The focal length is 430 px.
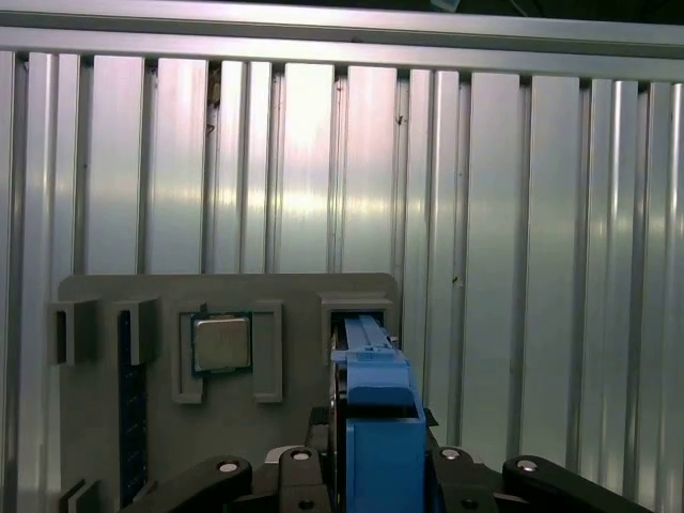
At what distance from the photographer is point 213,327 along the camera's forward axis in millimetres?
249

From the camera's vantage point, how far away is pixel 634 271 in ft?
0.905

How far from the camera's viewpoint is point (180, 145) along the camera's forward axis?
26.5cm

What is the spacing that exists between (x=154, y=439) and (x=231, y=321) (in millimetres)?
88

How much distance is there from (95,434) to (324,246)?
18.1cm

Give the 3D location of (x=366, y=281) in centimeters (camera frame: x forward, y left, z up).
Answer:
(26.2, -1.6, -1.2)

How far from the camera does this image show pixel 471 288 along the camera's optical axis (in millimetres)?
272

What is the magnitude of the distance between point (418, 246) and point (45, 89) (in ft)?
0.836

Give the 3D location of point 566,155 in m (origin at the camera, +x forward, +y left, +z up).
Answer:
(0.274, -0.148, 0.070)

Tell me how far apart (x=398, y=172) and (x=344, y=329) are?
11.2 centimetres

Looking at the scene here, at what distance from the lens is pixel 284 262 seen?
266mm

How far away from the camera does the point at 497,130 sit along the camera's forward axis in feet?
0.894

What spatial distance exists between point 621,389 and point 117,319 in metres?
0.317

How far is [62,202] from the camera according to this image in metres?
0.263

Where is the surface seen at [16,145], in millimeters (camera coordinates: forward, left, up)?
(263, 203, 74)

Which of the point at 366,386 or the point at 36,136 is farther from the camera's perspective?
the point at 36,136

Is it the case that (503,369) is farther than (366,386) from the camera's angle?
Yes

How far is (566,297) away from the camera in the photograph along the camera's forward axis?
27.4 centimetres

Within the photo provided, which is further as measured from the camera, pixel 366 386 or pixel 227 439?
pixel 227 439

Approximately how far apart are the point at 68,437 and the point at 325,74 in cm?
27.5

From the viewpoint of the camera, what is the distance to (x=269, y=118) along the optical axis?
0.268 m
